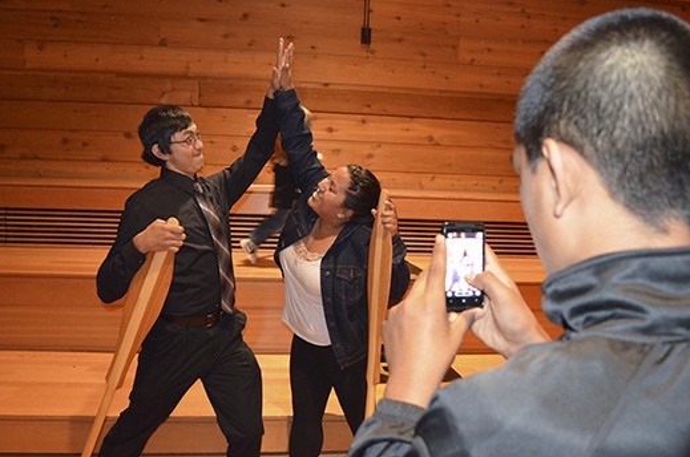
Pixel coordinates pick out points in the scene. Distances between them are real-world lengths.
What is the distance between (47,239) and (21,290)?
122 centimetres

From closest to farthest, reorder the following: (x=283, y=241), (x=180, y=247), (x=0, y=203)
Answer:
1. (x=180, y=247)
2. (x=283, y=241)
3. (x=0, y=203)

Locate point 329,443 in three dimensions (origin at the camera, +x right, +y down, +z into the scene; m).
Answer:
(-0.07, 0.92, 3.37)

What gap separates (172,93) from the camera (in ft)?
18.8

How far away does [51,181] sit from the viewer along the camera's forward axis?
5.36 metres

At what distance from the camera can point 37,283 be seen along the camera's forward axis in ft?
13.2

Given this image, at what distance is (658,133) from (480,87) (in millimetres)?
5577

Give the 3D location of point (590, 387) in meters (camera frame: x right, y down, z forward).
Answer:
(0.21, 0.13, 0.66)

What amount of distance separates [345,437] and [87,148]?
3268 mm

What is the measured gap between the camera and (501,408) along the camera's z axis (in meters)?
0.66

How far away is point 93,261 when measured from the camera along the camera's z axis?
462 cm

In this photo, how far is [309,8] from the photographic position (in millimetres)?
5851

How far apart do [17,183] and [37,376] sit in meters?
1.92

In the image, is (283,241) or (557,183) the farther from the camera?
(283,241)

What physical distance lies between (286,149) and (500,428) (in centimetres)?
266

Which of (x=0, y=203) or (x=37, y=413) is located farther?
(x=0, y=203)

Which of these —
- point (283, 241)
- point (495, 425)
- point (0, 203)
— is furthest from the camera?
point (0, 203)

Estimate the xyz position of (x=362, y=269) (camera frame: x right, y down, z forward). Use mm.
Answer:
(68, 158, 3078)

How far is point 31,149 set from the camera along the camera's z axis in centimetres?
560

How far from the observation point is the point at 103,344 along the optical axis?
4.06 m

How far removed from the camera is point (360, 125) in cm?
596

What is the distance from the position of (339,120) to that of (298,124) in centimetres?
278
